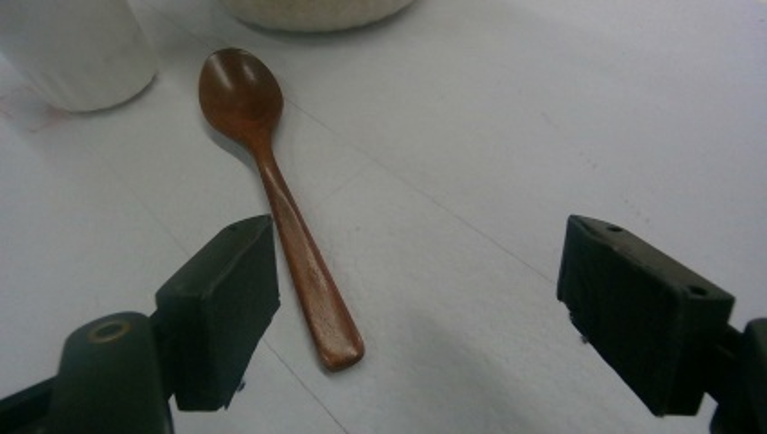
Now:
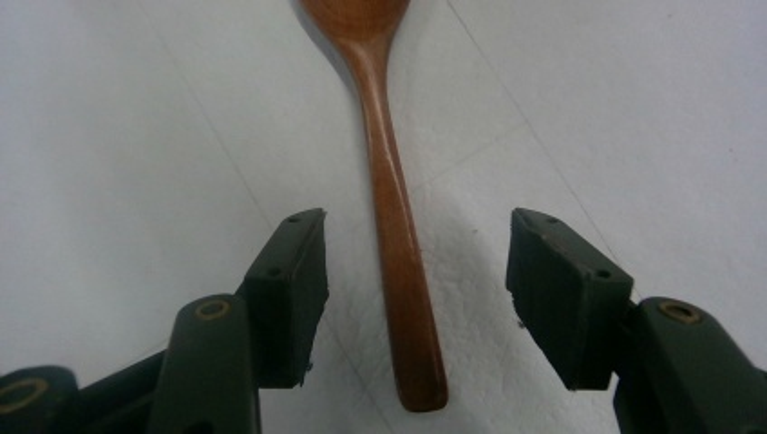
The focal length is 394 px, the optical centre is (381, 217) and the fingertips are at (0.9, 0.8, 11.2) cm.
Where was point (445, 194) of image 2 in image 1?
[329, 211]
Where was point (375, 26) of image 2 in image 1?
[259, 125]
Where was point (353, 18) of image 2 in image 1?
[245, 124]
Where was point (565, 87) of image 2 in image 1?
[394, 139]
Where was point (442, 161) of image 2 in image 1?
[322, 193]
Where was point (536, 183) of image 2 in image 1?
[392, 192]
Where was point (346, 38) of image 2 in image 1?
[242, 133]
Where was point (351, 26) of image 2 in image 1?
[245, 127]
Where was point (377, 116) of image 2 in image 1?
[270, 174]
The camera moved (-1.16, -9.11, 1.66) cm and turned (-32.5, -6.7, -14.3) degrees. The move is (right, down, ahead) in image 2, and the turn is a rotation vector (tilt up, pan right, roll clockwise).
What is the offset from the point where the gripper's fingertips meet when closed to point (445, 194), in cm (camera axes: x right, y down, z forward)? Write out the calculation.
In image 1: (329, 211)
Lens distortion: small
With the camera's turn undone = (329, 211) rotated by (32.5, 6.7, 14.3) degrees = (406, -49)
Shift in y = -49 − 194 = -243 px
Pixels from centre = -49 − 217 = -266 px
Depth = (focal length × move down − pixels from centre × move ahead) / shift = (394 × (-9.11) − (-266) × 1.66) / (-243) = (-3589.34 − (-441.56)) / (-243) = -3147.78 / (-243) = 13.0 cm
Right of the camera = (x − centre x) × depth / focal length = (445 − 381) × 13.0 / 394 = 2.1 cm
Down from the camera = (y − centre y) × depth / focal length = (194 − 217) × 13.0 / 394 = -0.8 cm
Offset = (right, down, depth) − fingertips = (2.1, -0.8, 13.0) − (0.9, 0.8, 11.2) = (1.2, -1.6, 1.8) cm
Would closing now pinch that exact spot? no
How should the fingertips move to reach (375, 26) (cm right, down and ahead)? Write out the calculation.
In image 1: (259, 125)
Lens distortion: small
With the camera's turn undone = (259, 125) rotated by (32.5, 6.7, 14.3) degrees = (341, -213)
Shift in y = -213 − 26 = -239 px
Pixels from centre = -213 − 217 = -430 px
Depth = (focal length × move down − pixels from centre × move ahead) / shift = (394 × (-9.11) − (-430) × 1.66) / (-239) = (-3589.34 − (-713.8)) / (-239) = -2875.54 / (-239) = 12.0 cm
Right of the camera = (x − centre x) × depth / focal length = (375 − 381) × 12.0 / 394 = -0.2 cm
Down from the camera = (y − centre y) × depth / focal length = (26 − 217) × 12.0 / 394 = -5.8 cm
Offset = (right, down, depth) − fingertips = (-0.2, -5.8, 12.0) − (0.9, 0.8, 11.2) = (-1.1, -6.6, 0.8) cm
Would closing now pinch that exact spot? no
